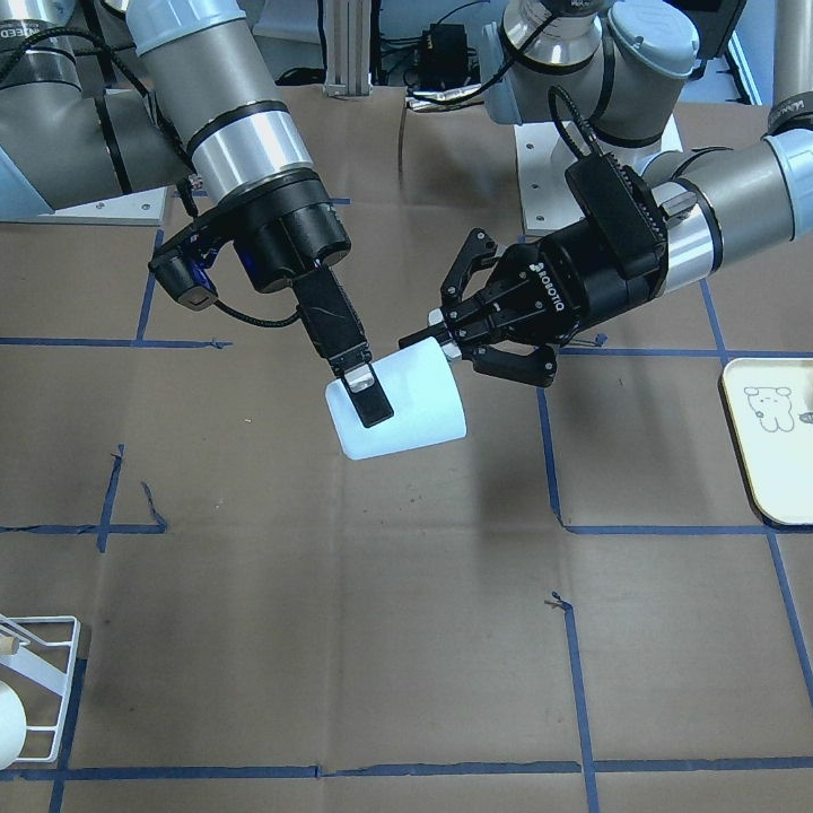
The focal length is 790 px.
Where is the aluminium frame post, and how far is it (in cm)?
(347, 22), 108.5 cm
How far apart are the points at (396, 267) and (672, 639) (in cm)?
56.2
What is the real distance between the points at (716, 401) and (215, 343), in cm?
61.6
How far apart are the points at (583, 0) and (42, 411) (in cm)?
74.9
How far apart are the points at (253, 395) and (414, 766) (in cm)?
44.5
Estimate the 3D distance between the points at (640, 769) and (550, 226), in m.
0.68
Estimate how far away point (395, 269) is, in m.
1.04
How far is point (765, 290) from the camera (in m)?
1.05
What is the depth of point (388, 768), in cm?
73.8
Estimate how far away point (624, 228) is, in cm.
49.0
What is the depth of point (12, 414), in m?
0.91
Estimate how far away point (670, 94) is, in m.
0.97
